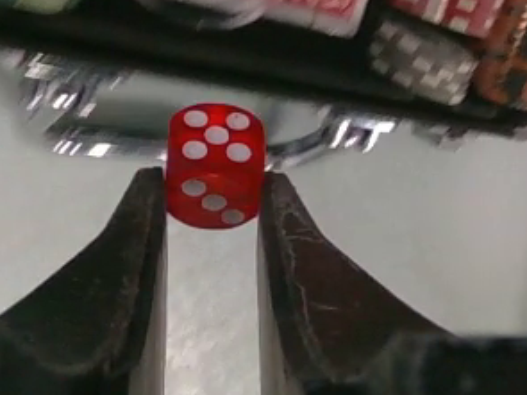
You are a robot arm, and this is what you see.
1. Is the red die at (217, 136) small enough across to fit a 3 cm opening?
Yes.
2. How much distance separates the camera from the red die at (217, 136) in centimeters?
14.1 cm.
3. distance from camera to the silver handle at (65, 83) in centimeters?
19.7 cm.
